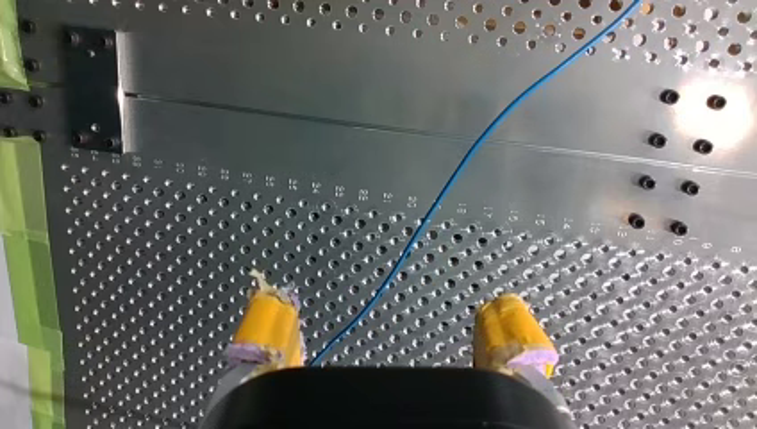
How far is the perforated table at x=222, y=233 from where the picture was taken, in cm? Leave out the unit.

46.8

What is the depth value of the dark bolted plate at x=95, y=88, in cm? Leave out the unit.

44.4

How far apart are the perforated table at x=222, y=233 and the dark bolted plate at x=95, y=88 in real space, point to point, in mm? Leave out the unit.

155

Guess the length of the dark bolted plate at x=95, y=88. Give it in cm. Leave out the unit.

9.7

